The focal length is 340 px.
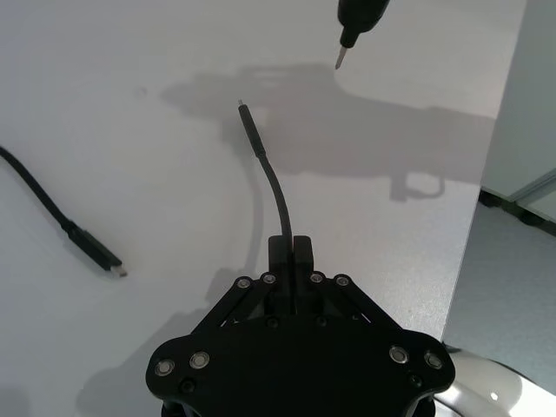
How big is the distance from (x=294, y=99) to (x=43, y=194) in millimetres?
173

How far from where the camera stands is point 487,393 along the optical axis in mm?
692

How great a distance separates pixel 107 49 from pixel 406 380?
0.899 ft

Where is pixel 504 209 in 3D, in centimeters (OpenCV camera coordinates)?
(94.2, -0.1, 140.5)

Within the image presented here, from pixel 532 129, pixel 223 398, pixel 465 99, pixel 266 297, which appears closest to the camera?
pixel 223 398

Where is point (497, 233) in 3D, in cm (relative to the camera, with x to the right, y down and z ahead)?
(87.4, 9.2, 134.5)

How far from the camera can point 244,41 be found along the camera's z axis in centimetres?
27.5

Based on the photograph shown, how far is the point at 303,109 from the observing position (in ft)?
0.825

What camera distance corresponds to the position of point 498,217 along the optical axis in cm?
138.0

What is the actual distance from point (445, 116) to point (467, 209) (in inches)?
3.33

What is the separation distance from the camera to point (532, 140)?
1.036 meters

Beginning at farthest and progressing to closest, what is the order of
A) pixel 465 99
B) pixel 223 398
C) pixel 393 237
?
pixel 465 99, pixel 393 237, pixel 223 398

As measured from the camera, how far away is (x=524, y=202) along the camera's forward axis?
126.8cm

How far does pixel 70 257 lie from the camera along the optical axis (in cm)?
17.5

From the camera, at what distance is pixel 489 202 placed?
54.94 inches

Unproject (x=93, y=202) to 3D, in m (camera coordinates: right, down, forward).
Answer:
(-0.103, -0.004, 0.191)

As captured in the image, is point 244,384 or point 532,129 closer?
point 244,384

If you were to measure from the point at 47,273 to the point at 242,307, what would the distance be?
106mm

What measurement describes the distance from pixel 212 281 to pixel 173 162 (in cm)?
8.0

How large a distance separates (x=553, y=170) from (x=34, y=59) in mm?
1368

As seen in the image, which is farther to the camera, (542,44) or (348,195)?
(542,44)

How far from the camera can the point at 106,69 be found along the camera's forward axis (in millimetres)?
236

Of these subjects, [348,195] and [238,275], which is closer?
[238,275]
